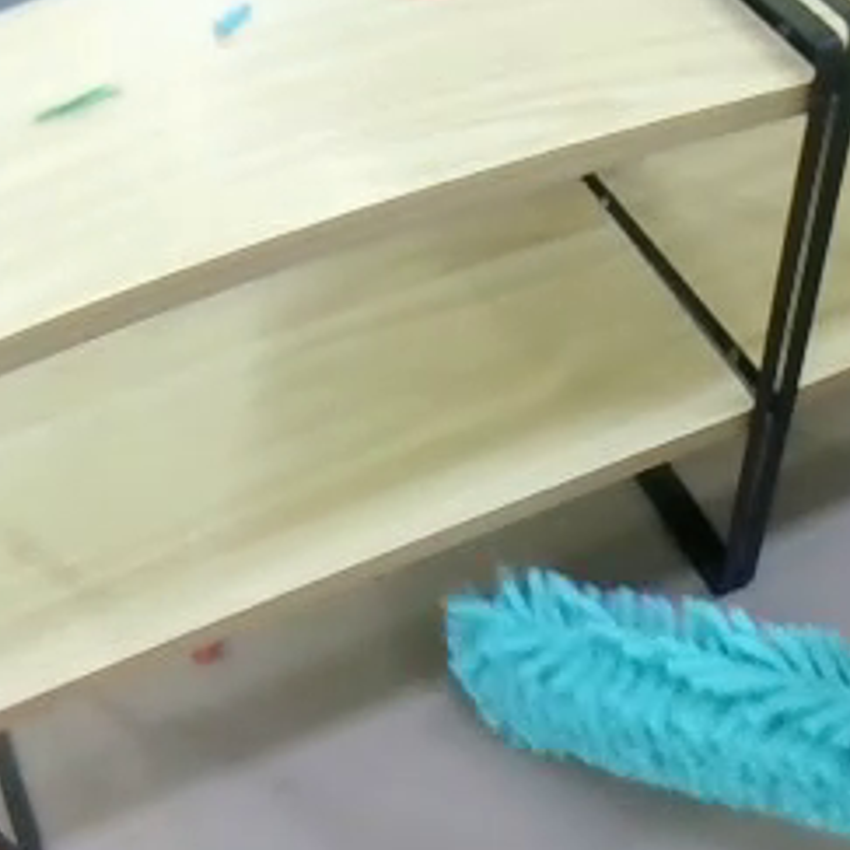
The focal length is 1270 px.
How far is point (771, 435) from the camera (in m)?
0.586
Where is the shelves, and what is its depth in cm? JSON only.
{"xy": [320, 131], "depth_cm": 40.2}
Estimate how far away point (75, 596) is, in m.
0.521
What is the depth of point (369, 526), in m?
0.539
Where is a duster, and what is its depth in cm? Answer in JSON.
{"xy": [718, 718], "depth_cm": 53.4}
